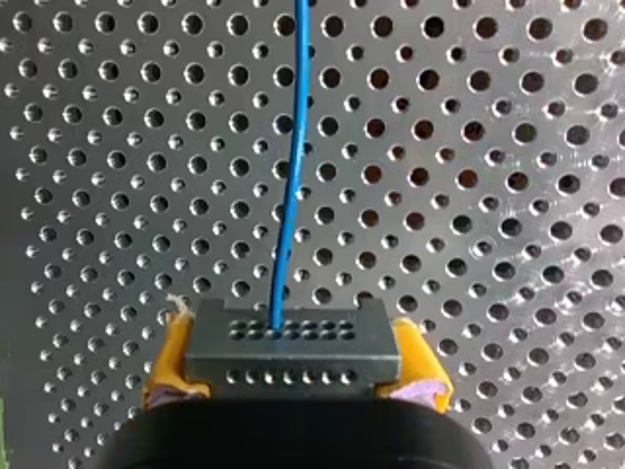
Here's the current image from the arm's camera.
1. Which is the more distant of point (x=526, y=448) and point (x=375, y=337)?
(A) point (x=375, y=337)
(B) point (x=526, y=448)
(B) point (x=526, y=448)
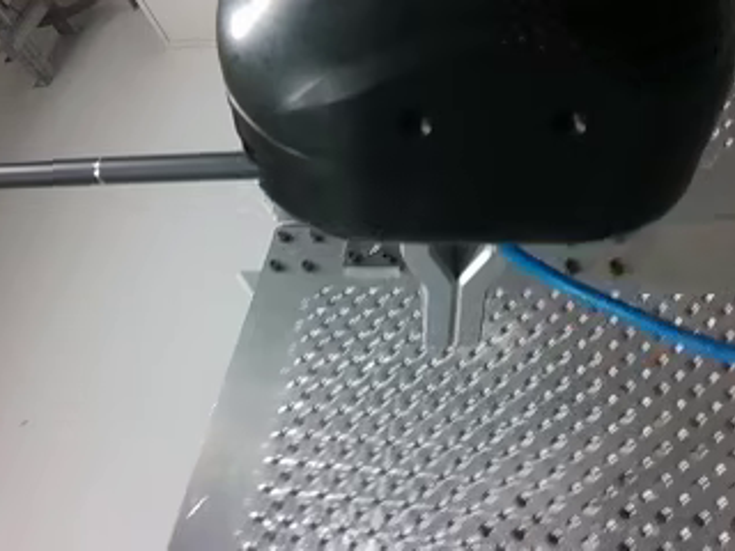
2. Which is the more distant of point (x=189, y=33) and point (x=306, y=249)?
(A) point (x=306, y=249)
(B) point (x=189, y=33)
(B) point (x=189, y=33)
